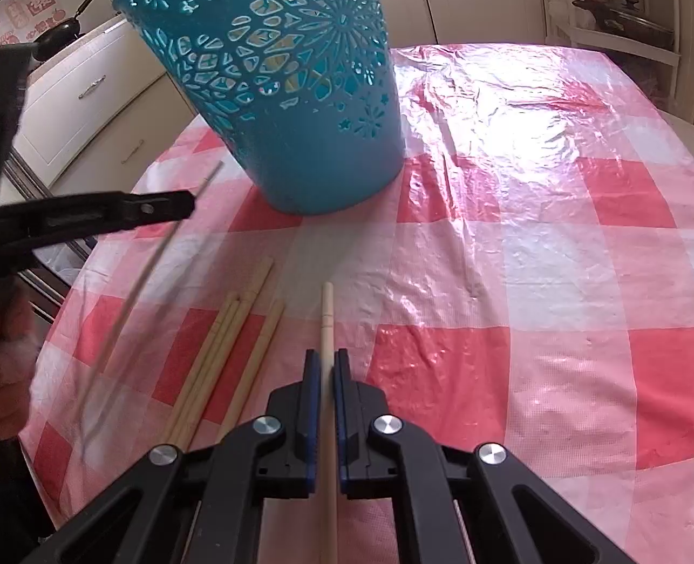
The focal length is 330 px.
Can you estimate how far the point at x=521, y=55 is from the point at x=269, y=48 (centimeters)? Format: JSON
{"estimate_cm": 28.5}
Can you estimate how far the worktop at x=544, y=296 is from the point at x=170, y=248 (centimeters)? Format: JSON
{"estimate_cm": 23.0}
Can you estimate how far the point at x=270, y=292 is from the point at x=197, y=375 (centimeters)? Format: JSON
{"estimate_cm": 5.6}
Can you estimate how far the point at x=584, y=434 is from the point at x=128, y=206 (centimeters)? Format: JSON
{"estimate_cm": 22.2}
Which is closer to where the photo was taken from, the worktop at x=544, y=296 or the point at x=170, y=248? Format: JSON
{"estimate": "worktop at x=544, y=296"}
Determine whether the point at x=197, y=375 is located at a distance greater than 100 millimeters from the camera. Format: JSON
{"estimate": true}
